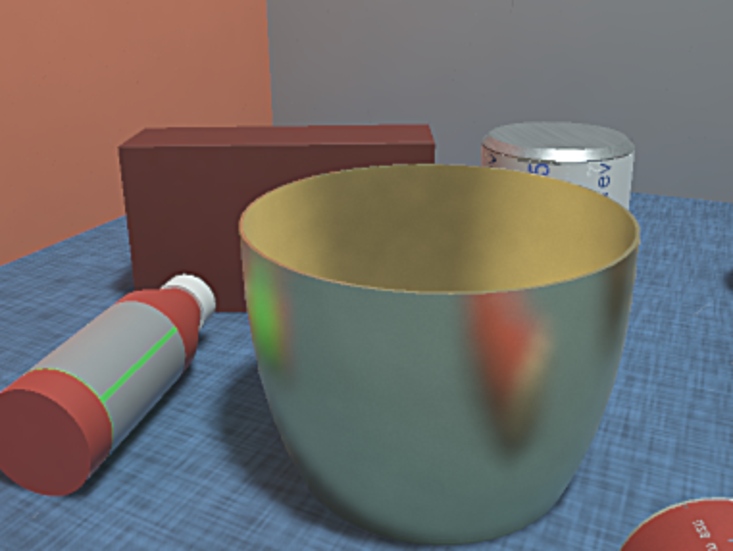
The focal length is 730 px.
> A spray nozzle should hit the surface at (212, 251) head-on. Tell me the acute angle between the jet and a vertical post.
90°
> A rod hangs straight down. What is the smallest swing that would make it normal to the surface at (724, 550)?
15°
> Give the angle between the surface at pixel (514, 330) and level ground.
89°
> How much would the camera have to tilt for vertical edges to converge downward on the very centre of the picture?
67°
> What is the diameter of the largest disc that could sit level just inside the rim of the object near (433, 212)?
143 millimeters
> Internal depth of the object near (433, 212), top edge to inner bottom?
96 millimeters
